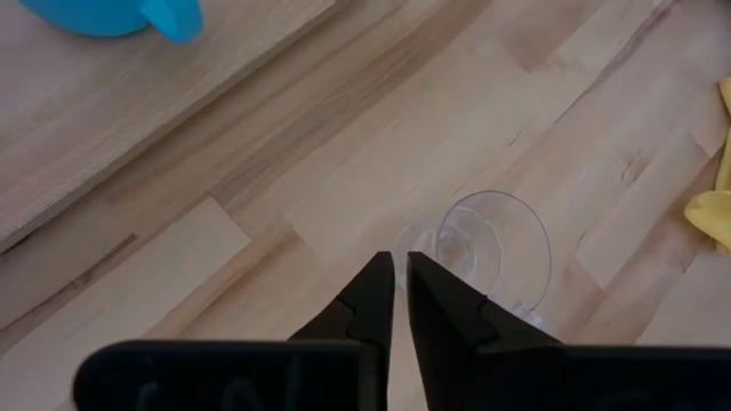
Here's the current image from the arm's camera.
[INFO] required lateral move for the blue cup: left
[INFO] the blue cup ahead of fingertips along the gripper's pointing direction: 13 cm
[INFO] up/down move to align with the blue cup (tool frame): up by 9 cm
